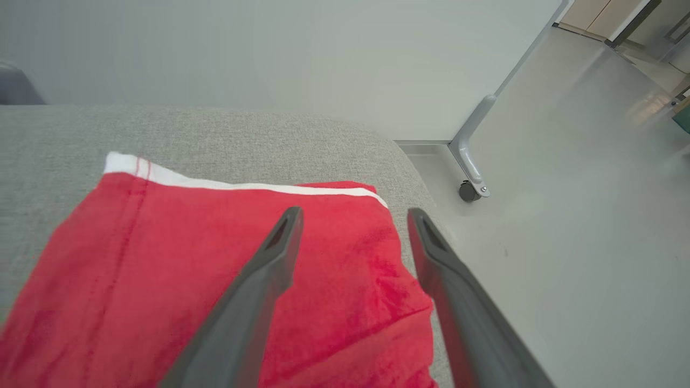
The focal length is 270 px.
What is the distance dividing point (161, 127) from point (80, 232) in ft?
0.448

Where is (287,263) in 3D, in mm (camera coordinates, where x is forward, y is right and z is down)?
(86, -18, 23)

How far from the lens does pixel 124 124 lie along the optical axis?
0.656 ft

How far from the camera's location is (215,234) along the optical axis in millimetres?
120

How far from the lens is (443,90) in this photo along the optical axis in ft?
2.017

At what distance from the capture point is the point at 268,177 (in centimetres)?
20.0

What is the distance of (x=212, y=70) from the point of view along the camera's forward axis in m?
0.454

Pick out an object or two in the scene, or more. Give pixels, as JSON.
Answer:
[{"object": "caster", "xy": [469, 189]}, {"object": "pale floor", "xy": [566, 242]}, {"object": "garment", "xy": [161, 279]}]

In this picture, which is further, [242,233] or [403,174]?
[403,174]

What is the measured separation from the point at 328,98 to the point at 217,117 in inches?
14.06

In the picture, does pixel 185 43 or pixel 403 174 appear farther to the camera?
pixel 185 43

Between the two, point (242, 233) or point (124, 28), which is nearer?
point (242, 233)

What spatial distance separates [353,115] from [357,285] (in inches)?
20.86

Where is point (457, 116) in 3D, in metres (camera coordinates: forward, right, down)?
(0.698, 0.302, -0.201)

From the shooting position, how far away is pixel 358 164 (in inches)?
9.60

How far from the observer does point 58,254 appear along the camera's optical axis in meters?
0.095

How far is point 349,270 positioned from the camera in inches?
5.30

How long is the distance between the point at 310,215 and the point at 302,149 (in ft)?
0.345
